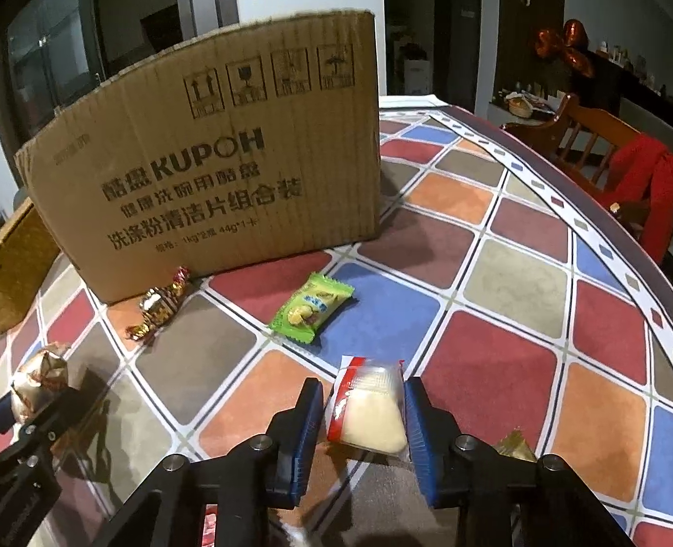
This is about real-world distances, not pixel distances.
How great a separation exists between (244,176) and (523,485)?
0.584ft

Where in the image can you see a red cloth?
(651, 183)

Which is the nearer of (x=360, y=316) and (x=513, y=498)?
(x=513, y=498)

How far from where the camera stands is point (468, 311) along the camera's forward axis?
0.523ft

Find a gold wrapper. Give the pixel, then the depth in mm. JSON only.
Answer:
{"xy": [517, 445], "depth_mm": 96}

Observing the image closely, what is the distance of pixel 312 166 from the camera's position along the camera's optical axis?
0.160 m

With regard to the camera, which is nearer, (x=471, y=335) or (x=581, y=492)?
(x=581, y=492)

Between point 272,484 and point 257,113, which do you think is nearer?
point 272,484

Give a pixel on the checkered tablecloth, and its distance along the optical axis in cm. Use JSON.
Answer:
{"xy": [504, 369], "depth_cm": 13.1}

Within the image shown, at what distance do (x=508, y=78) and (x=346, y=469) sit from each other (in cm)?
266.1

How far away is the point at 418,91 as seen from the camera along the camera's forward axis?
2.903 meters

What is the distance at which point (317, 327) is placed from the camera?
163mm

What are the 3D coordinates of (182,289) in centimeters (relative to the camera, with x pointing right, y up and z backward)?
(-10.8, -0.9, -19.1)

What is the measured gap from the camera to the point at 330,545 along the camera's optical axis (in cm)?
8.4

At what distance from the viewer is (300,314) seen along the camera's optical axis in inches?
6.05

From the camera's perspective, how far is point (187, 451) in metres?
0.118

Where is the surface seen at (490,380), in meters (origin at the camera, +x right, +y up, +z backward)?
(0.076, -0.052, -0.128)

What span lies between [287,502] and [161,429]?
4.41 inches

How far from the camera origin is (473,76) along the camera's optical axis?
208.5 cm

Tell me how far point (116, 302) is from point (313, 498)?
213 millimetres
